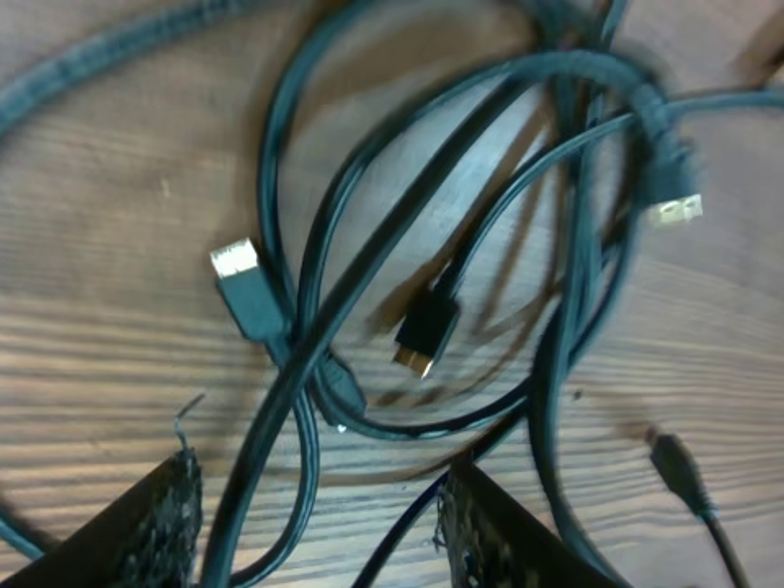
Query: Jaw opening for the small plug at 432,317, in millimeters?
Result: 15
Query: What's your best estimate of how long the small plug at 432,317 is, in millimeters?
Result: 25
